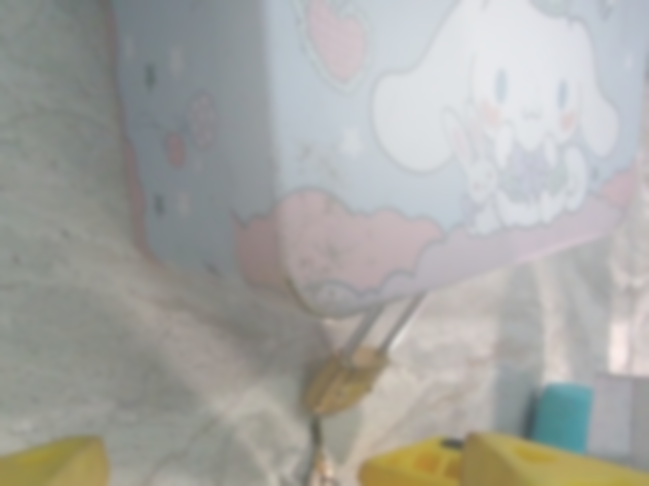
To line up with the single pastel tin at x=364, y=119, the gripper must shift right.
